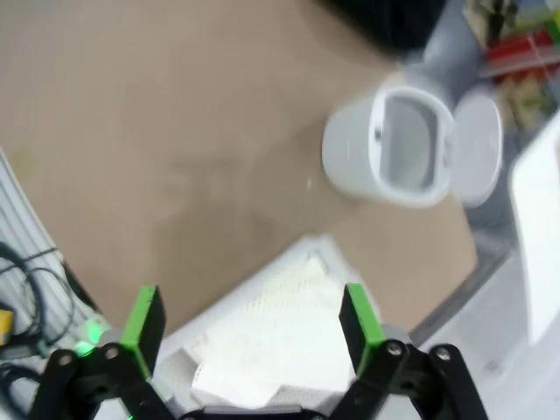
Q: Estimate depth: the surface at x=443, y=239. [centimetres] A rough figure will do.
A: 53
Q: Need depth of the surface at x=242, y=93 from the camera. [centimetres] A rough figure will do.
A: 41
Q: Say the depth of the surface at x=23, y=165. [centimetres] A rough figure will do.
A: 35
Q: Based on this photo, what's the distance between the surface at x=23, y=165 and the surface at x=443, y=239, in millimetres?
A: 699
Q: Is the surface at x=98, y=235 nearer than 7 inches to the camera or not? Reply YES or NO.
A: NO
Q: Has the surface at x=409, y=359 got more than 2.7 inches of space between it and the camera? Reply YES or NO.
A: YES
